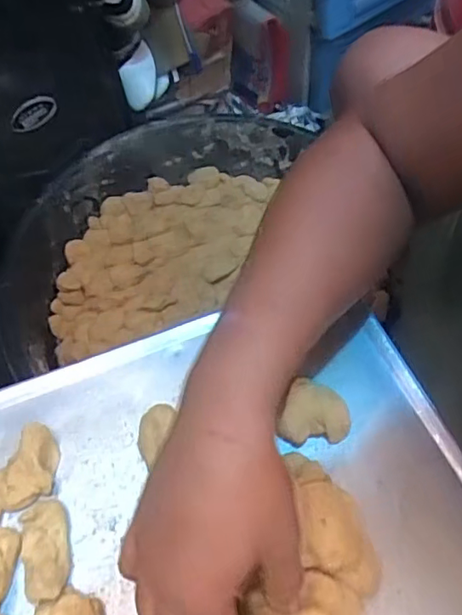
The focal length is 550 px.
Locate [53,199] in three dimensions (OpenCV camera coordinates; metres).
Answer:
(-0.265, -0.163, 0.828)

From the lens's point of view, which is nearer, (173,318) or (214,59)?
(173,318)

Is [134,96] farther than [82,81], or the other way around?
[134,96]

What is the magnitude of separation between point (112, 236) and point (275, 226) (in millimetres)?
587

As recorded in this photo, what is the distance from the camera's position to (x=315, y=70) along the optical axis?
0.94 meters

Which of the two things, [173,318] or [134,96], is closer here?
[173,318]

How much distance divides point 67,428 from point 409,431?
0.772 feet

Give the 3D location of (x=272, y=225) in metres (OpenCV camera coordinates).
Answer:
(0.026, -0.051, 0.338)

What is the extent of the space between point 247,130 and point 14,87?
35.1cm

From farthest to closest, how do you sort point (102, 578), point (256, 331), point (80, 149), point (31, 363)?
1. point (80, 149)
2. point (31, 363)
3. point (102, 578)
4. point (256, 331)

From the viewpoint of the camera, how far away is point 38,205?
811 mm

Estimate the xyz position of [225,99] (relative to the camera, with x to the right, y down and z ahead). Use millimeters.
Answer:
(-12, -420, 1091)

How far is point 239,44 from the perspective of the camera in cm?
94.6

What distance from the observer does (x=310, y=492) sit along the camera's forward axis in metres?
0.32

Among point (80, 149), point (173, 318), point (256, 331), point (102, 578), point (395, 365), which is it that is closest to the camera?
point (256, 331)

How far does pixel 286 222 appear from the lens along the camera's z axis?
34.0 cm

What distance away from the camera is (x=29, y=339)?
2.439 feet

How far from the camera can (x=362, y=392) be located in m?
0.39

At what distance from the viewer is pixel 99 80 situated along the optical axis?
0.81 meters

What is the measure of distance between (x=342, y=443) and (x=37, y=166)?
709mm

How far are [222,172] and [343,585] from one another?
2.421ft

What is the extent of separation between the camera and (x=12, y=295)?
2.479 feet

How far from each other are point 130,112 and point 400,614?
832 millimetres
